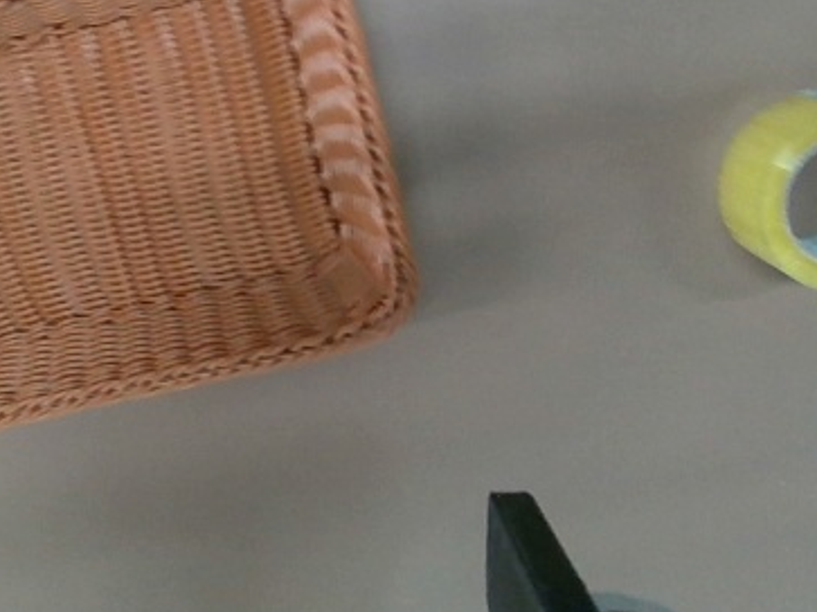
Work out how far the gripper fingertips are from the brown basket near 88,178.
The fingertips are 38.7 cm from the brown basket near 88,178.
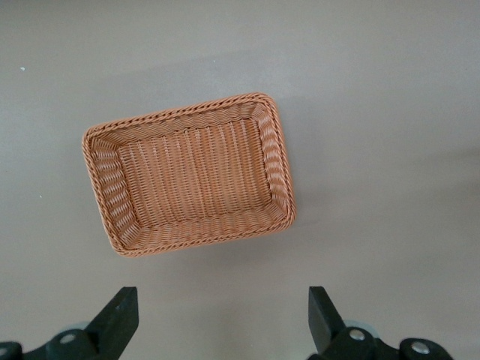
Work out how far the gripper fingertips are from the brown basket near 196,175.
The fingertips are 41.7 cm from the brown basket near 196,175.
